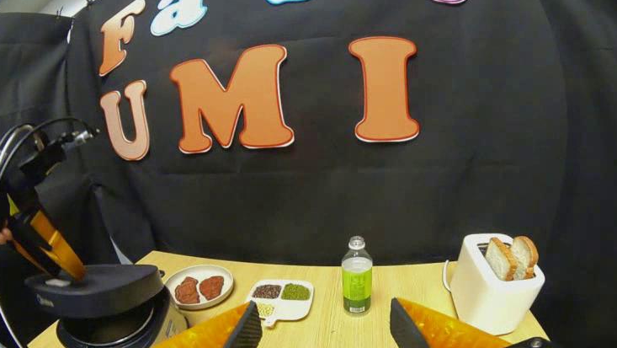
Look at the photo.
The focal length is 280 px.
- I need to know which of the spot at pixel 232,263 and the black rice cooker at 111,306 is farther from the camera.
- the spot at pixel 232,263
- Need depth of the spot at pixel 125,211 from the camera. I need it in centimeters.
- roughly 88.8cm
- Estimate the camera's range to the spot at pixel 454,158. I need it in centimeters.
- roughly 63.9cm
- How far away from the viewer does the spot at pixel 146,210 sit (centimeters)?
- roughly 87.0cm
- Less than 160cm between the lens and the spot at pixel 137,220?
- yes
- depth of the spot at pixel 226,82
I need it in centimeters.
- roughly 69.0cm
- Work out how far the spot at pixel 358,192 is from the camera's viewpoint. I need it in centimeters.
- roughly 71.0cm
